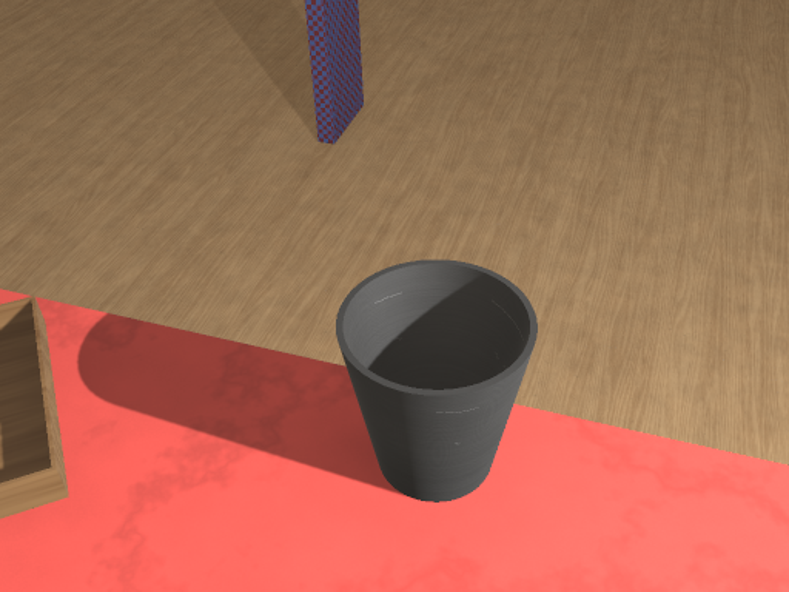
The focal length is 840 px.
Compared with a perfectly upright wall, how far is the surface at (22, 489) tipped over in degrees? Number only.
1
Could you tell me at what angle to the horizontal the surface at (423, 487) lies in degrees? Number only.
81
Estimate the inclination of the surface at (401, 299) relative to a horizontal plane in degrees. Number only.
81
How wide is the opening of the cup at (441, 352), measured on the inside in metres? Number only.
0.064
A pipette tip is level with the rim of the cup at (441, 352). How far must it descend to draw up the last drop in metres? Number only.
0.070
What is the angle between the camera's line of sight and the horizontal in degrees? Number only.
40
